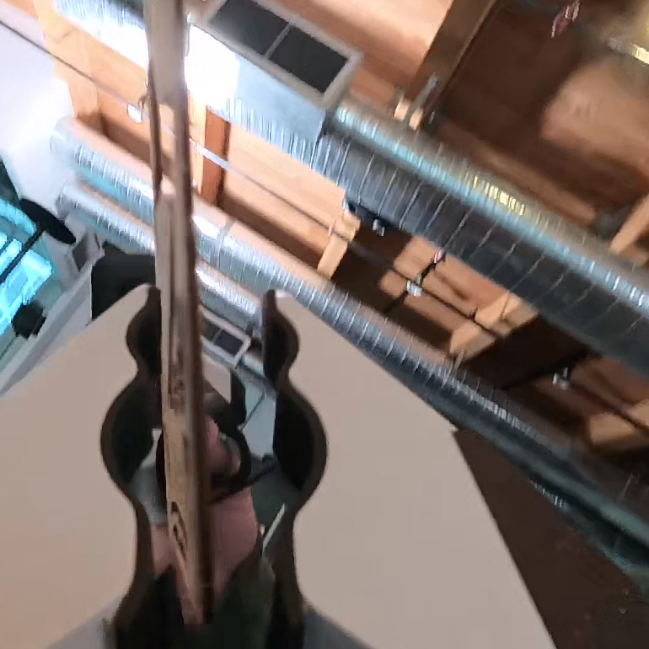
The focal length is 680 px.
What's the camera's distance to the spot at pixel (635, 616)? Write numbers in words. Seven centimetres.
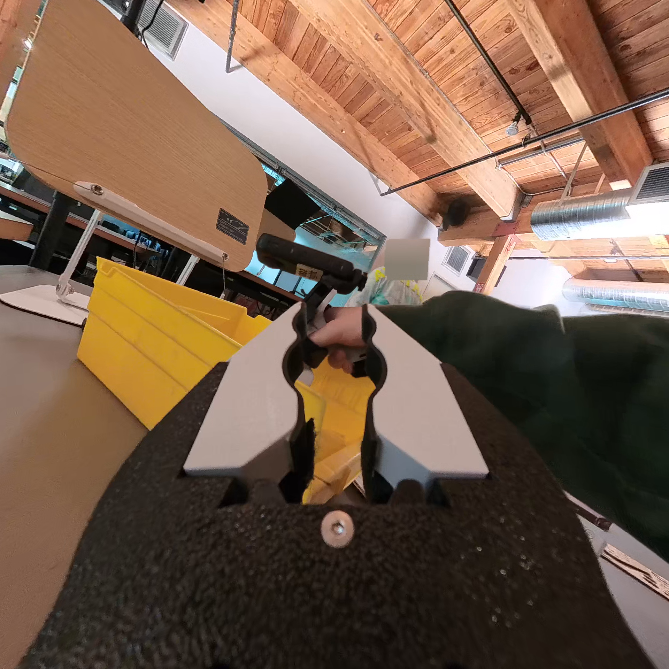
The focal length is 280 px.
What's the camera's distance to the spot at pixel (119, 123)? Write numbers in words. Thirty-six centimetres.
